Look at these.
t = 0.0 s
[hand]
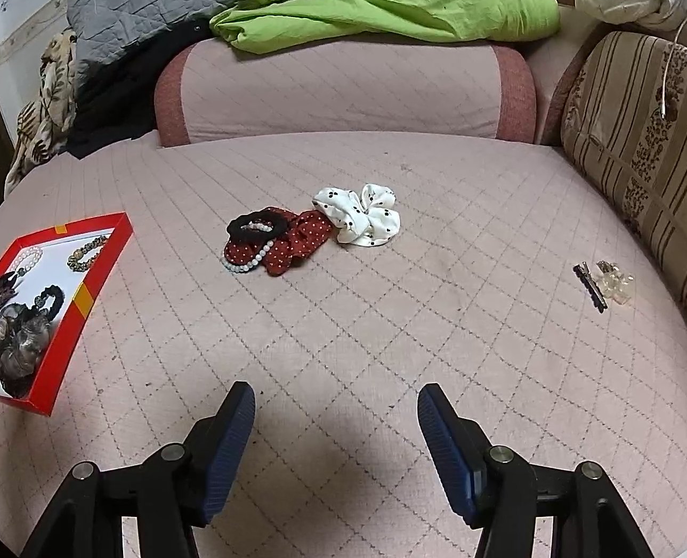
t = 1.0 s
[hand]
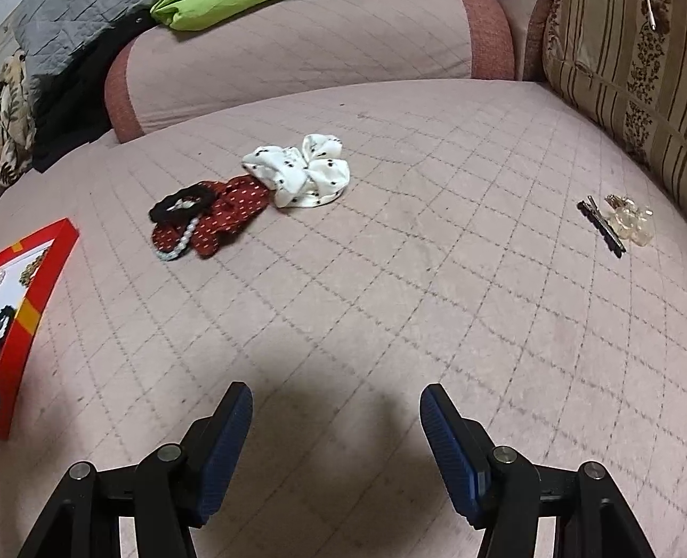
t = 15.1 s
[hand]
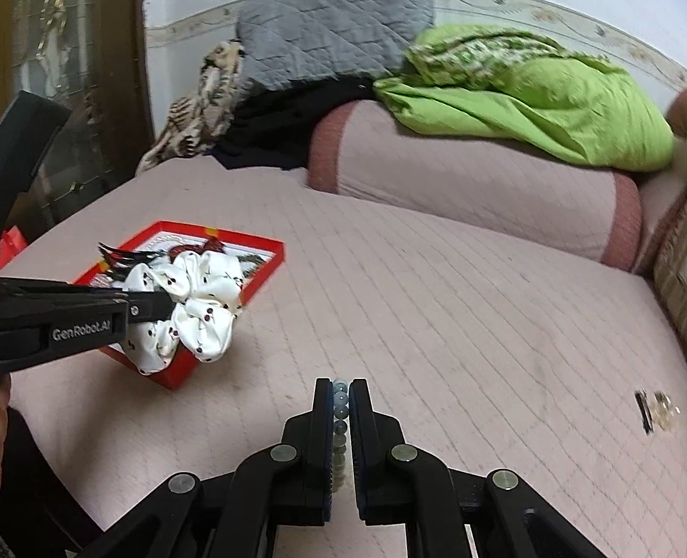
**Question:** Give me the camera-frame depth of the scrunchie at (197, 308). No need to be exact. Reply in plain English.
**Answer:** The distance between the lens and the scrunchie at (197, 308) is 0.17 m.

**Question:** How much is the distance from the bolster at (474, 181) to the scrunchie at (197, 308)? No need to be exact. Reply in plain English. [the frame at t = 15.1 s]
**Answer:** Straight-line distance, the bolster at (474, 181) to the scrunchie at (197, 308): 0.59 m.

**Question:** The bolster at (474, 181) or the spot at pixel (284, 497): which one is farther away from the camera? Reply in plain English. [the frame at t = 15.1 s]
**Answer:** Measured from the camera, the farther of the bolster at (474, 181) and the spot at pixel (284, 497) is the bolster at (474, 181).

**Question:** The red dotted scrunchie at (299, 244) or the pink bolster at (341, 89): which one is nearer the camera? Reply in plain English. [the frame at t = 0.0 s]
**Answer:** In the depth comparison of the red dotted scrunchie at (299, 244) and the pink bolster at (341, 89), the closer one is the red dotted scrunchie.

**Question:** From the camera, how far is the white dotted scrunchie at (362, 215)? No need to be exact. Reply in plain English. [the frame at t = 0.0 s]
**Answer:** In camera coordinates, the white dotted scrunchie at (362, 215) has a depth of 0.30 m.

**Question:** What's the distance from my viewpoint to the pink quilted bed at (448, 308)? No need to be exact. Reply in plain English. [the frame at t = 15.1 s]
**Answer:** The camera sees the pink quilted bed at (448, 308) at a depth of 0.40 m.

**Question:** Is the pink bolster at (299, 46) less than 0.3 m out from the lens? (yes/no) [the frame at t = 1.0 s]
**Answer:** No

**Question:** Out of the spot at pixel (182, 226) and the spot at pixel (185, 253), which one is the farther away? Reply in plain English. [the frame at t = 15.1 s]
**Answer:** Of the spot at pixel (182, 226) and the spot at pixel (185, 253), the one sitting further away is the spot at pixel (182, 226).

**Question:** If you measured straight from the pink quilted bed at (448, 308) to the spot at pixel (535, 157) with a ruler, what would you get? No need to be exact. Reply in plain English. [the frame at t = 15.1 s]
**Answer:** Measured point to point, the pink quilted bed at (448, 308) and the spot at pixel (535, 157) are 0.42 m apart.

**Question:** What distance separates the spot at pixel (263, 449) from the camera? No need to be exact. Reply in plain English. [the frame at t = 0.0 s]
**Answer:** In camera coordinates, the spot at pixel (263, 449) has a depth of 0.19 m.

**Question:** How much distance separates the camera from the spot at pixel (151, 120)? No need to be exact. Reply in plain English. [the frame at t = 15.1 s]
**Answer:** The z-distance from the camera to the spot at pixel (151, 120) is 1.08 m.

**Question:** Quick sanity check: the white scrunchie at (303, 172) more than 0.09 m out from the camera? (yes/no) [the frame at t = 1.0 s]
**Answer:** Yes

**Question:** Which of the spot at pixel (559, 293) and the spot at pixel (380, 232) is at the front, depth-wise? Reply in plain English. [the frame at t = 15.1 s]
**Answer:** Comparing how far the spot at pixel (559, 293) and the spot at pixel (380, 232) are from the camera, the nearer is the spot at pixel (559, 293).

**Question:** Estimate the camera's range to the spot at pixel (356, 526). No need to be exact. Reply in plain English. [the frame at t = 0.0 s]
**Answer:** Along the camera's viewing axis, the spot at pixel (356, 526) is 0.15 m out.

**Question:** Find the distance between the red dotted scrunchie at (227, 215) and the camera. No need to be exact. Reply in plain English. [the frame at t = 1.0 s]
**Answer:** The z-distance from the camera to the red dotted scrunchie at (227, 215) is 0.22 m.

